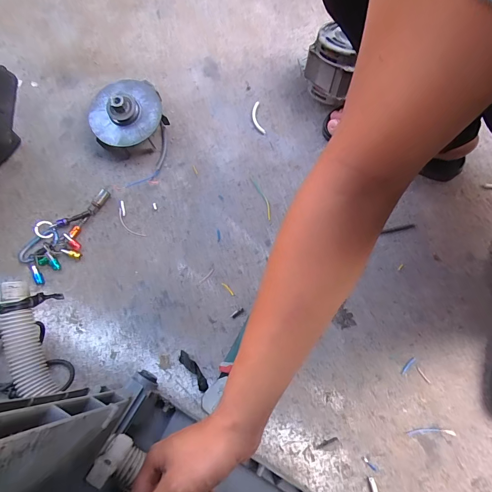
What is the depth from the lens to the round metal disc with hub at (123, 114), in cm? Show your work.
Edge pixels: (89, 126), (162, 100)
Physical size parallel to the image plane ≈ 14.8 cm
Size in pixels = sqrt((162 - 89)^2 + (126 - 100)^2) = 77 px
Focal length ≈ 320 px
Depth = focal length * physical size / size in pixels = 320 * 14.8 / 77 = 61.5 cm
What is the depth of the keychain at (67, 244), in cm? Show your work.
Edge pixels: (18, 260), (110, 194)
Physical size parallel to the image plane ≈ 20.4 cm
Size in pixels = sqrt((110 - 18)^2 + (260 - 194)^2) = 113 px
Depth = focal length * physical size / size in pixels = 320 * 20.4 / 113 = 57.8 cm
